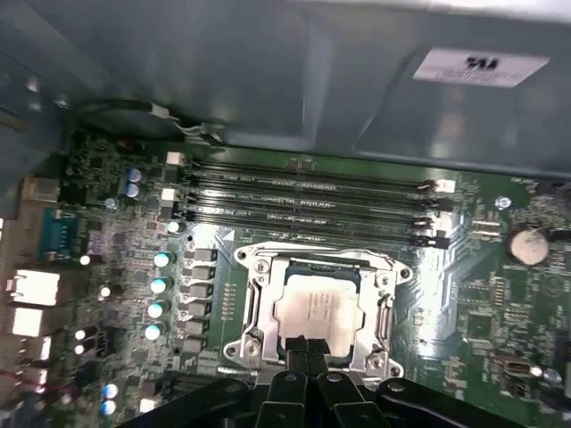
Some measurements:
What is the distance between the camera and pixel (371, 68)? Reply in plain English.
It's roughly 0.105 metres from the lens.
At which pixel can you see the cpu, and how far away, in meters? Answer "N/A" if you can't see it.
(319, 308), 0.198 metres
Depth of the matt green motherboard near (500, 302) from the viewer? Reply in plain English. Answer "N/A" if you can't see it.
About 0.202 metres from the camera.
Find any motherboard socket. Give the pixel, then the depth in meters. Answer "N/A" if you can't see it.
(254, 308), 0.202 metres
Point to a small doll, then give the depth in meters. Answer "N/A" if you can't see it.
N/A
